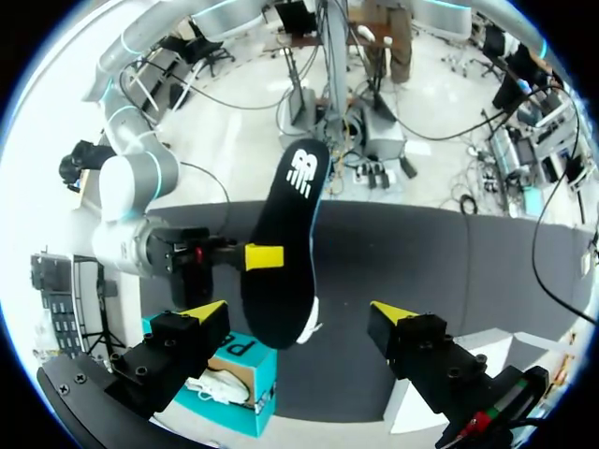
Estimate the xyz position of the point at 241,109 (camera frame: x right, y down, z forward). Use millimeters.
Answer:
(-589, -1189, 1642)

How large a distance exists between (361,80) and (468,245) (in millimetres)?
1788

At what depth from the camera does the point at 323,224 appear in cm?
51.9

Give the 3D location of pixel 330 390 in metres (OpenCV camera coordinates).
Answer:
(0.089, 0.470, 0.431)

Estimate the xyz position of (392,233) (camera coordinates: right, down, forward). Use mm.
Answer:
(243, 10, 482)

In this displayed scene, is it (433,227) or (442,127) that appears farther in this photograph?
(442,127)

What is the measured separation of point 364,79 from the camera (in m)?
1.433

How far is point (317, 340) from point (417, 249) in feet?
1.184

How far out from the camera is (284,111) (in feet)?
3.634

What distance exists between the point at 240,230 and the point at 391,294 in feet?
1.501

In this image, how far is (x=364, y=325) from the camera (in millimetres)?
453

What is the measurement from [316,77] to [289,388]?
2.384 m

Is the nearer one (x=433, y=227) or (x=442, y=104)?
(x=433, y=227)

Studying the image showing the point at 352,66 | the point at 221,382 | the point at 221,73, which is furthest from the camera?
the point at 221,73

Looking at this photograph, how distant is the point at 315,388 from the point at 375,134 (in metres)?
1.217

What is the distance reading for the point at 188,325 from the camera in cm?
6.5

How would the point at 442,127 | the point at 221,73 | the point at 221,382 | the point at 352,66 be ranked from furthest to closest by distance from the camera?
the point at 221,73 → the point at 352,66 → the point at 442,127 → the point at 221,382

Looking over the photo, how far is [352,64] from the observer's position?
1483 millimetres

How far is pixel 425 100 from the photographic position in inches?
50.88

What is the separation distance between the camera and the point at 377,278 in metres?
0.469

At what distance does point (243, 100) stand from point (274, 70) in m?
0.556

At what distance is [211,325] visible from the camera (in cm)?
8.2

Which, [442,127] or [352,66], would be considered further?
[352,66]
